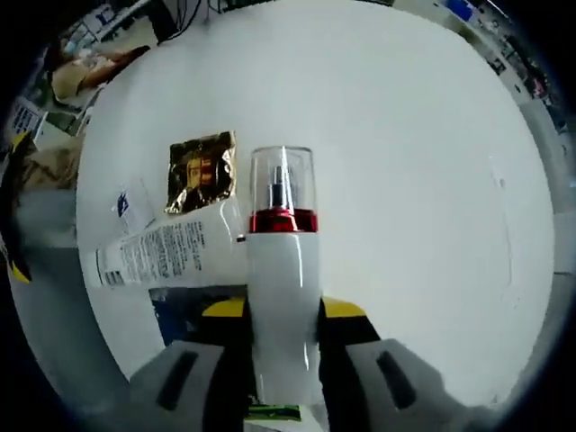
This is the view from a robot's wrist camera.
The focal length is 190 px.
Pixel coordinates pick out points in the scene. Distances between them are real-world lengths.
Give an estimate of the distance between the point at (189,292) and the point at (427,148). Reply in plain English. A straight line from the point at (189,292) to the point at (427,148) would be 23.9 cm long.
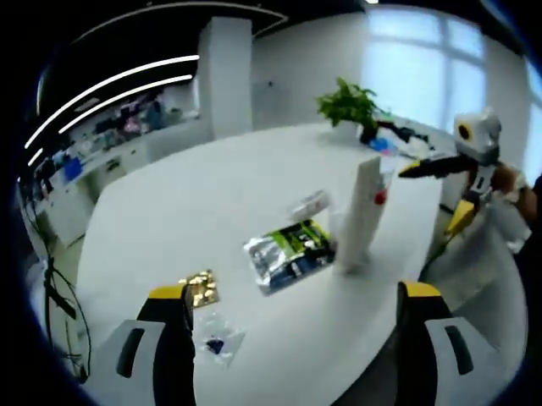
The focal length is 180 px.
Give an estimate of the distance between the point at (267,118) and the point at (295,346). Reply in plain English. A straight line from the point at (267,118) to the point at (295,346) would be 340.2 cm long.
